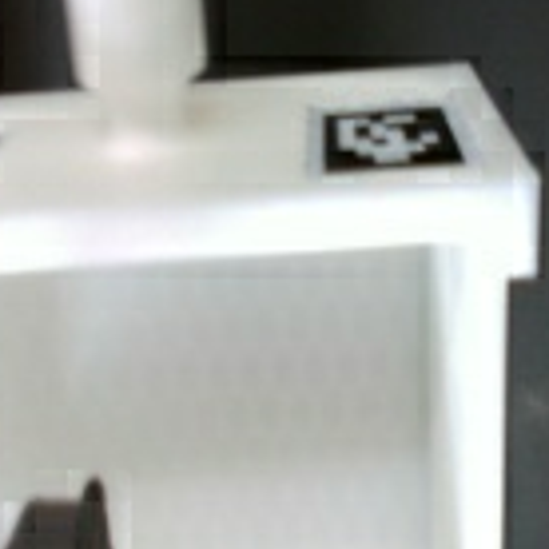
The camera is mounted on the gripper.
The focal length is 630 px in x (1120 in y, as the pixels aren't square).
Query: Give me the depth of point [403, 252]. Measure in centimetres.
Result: 12.2cm.
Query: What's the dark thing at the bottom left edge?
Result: It looks like part of the gripper holding the camera.
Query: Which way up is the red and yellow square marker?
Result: The square marker is black and white, not red and yellow.
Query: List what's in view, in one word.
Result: Furniture
